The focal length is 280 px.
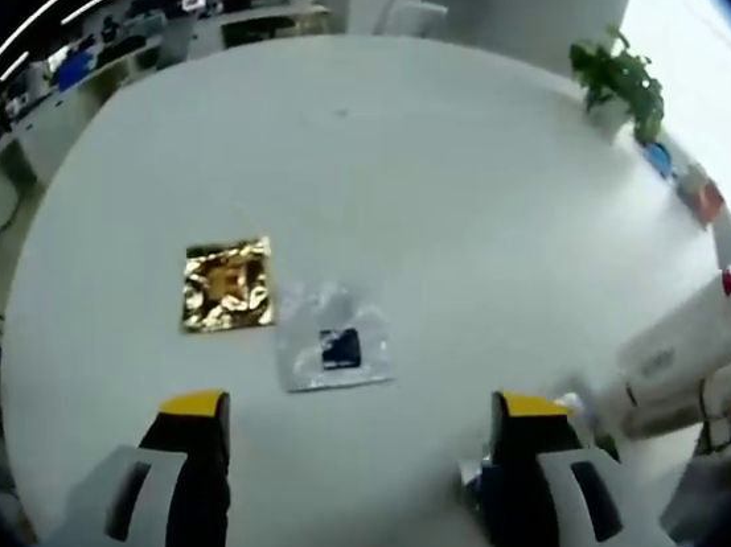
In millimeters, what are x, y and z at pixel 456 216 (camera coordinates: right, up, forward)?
(76, 47, 222)

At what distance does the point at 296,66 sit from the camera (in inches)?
15.93

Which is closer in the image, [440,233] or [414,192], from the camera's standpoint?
[440,233]

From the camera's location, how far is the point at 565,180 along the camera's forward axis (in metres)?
0.29

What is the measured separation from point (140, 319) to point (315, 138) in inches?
9.21

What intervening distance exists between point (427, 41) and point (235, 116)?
79.0cm

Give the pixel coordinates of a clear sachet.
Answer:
(333,337)

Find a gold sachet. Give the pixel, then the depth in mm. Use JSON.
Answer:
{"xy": [228, 284], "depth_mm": 169}

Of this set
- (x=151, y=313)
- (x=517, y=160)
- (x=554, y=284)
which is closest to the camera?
(x=151, y=313)

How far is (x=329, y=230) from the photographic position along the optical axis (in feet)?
0.66

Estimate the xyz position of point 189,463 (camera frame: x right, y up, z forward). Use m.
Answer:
(-0.049, -0.053, 0.053)

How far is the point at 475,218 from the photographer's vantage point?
223 mm

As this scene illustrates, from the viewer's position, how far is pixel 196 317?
155mm

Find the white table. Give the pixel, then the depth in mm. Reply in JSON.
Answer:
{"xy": [461, 190], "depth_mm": 241}

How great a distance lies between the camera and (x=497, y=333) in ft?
0.56

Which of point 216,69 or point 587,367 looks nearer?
point 587,367

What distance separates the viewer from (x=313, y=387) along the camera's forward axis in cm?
14.3

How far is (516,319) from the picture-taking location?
0.576ft

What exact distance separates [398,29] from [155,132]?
93.2 cm

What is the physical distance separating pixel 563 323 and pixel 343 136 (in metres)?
0.27
